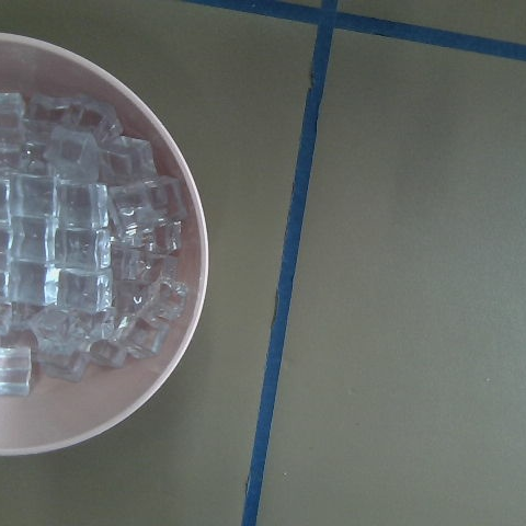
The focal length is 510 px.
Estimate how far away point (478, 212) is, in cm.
34.3
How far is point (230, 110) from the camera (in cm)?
32.8
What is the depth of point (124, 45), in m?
0.32
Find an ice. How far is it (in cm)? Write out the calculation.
Position in the image: (4, 373)
Edge pixels: (6, 347), (6, 395)
Apparent size = 395 − 347 = 48 px
Physical size ≈ 2.7 cm
Distance from the camera = focal length × physical size ÷ apparent size = 510 × 2.7 ÷ 48 = 28.7 cm
